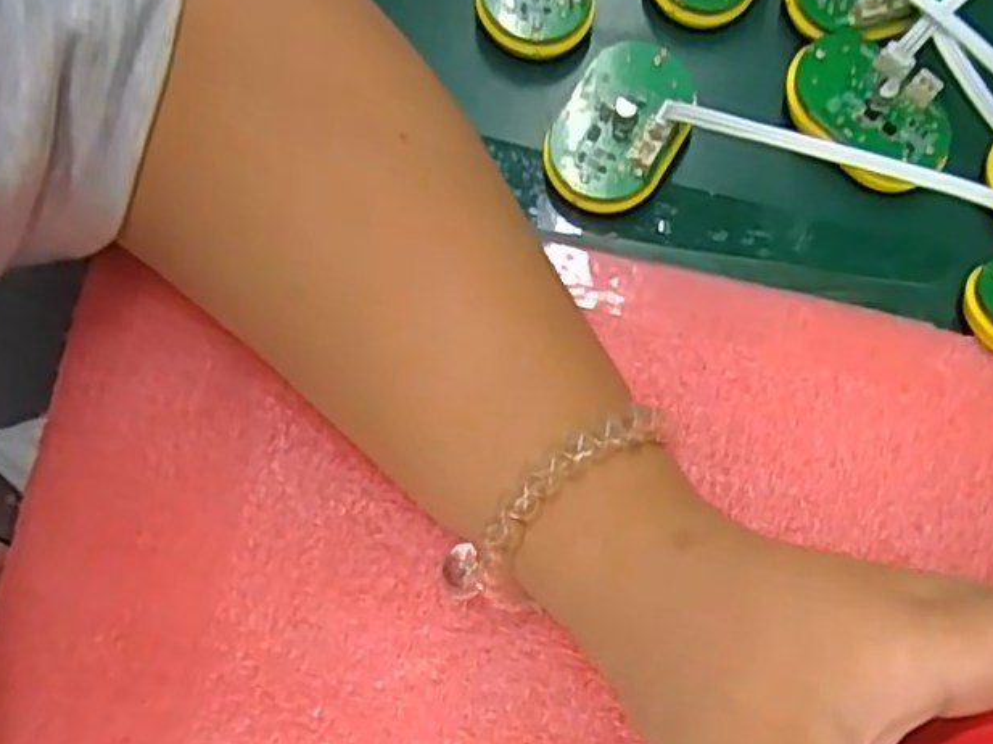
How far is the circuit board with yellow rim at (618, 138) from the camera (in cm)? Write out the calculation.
Endpoints: (667, 48), (573, 207)
True size ≈ 5.4 cm
Size in the image = √((667 − 573)² + (207 − 48)²) = 185 px
Focal length ≈ 900 px
Depth = focal length × true size ÷ size in the image = 900 × 5.4 ÷ 185 = 26.3 cm
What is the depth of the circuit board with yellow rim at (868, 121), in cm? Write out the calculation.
Endpoints: (786, 112), (946, 112)
True size ≈ 4.9 cm
Size in the image = 946 − 786 = 160 px
Depth = focal length × true size ÷ size in the image = 900 × 4.9 ÷ 160 = 27.6 cm
